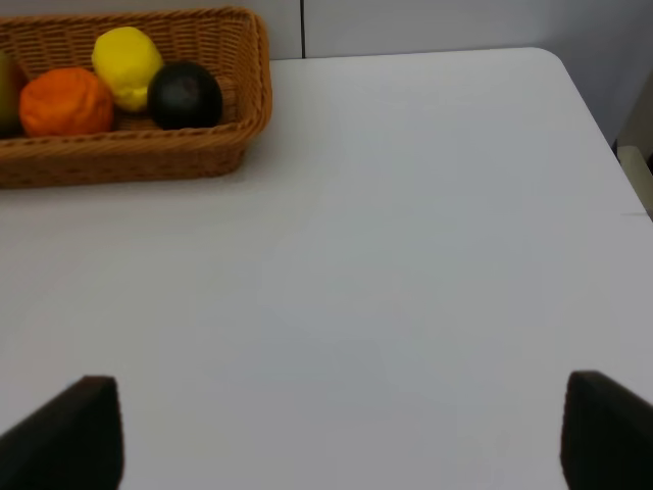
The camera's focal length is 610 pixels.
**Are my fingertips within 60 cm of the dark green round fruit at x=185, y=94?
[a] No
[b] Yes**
[b] Yes

